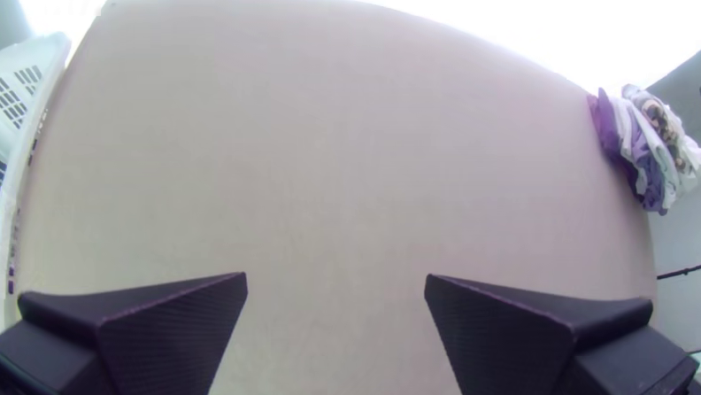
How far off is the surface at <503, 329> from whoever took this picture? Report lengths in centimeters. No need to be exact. 6 cm.
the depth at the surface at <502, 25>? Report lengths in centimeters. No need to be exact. 48 cm.
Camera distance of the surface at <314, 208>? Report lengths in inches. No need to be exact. 11 in.
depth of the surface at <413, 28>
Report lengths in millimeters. 398 mm.
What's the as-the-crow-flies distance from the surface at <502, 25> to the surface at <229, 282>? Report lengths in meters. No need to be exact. 0.64 m.
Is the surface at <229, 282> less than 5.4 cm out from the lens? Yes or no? No.
